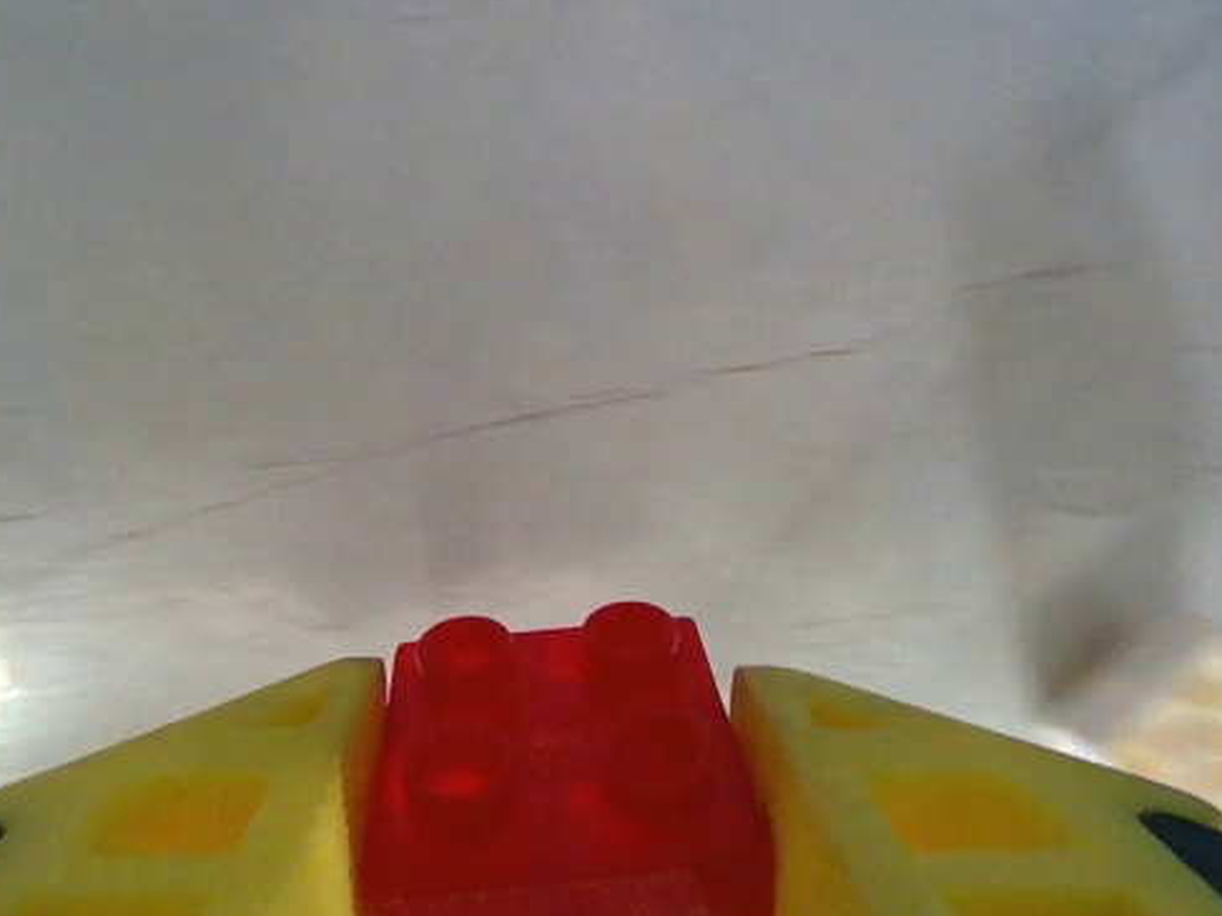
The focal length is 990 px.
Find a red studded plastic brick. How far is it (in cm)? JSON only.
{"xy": [560, 799], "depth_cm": 7.7}
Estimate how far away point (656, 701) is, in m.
0.086
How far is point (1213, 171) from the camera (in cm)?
17.2
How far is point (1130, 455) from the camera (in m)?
0.184
